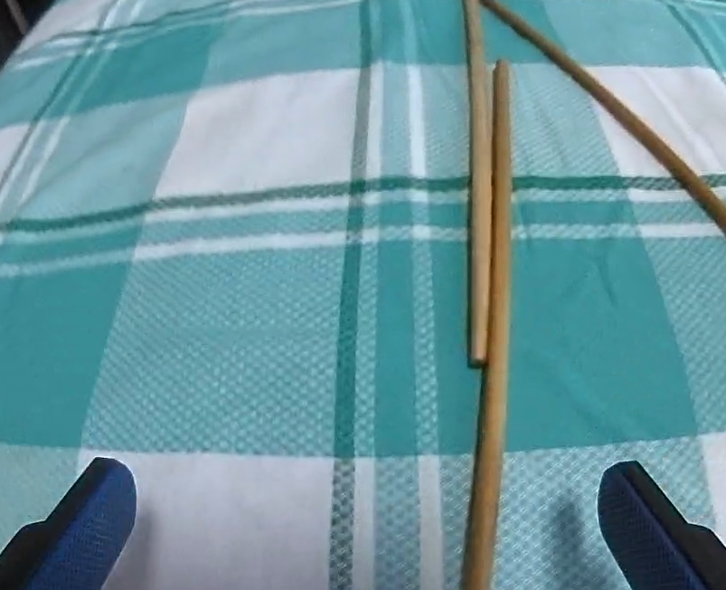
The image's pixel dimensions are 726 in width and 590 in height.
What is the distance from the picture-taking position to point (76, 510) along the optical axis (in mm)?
90

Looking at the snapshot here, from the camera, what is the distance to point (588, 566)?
11.3 cm

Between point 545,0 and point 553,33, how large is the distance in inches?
1.49

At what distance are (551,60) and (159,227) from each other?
0.182 metres

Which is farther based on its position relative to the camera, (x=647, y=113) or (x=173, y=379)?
(x=647, y=113)

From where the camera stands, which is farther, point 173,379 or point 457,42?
point 457,42

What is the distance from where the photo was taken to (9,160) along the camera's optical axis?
0.235 m

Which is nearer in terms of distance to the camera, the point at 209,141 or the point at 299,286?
the point at 299,286

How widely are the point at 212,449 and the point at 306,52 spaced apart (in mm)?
190

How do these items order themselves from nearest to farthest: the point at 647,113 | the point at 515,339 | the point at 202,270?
the point at 515,339 < the point at 202,270 < the point at 647,113

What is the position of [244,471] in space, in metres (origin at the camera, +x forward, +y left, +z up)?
(0.138, 0.031, -0.046)

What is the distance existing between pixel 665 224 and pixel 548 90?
8.1cm

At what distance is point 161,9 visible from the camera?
1.000ft

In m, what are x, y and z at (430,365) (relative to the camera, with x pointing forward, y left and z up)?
(0.150, -0.018, -0.019)

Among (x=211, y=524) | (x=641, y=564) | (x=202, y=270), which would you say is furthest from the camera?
(x=202, y=270)

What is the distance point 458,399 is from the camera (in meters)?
0.143

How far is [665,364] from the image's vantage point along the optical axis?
0.461ft

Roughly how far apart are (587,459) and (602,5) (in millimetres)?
247

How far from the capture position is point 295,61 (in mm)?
244

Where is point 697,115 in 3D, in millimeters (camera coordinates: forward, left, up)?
(199, -142, 77)

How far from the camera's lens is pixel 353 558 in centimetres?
12.2

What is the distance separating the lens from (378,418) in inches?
5.62

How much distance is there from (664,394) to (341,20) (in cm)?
23.1
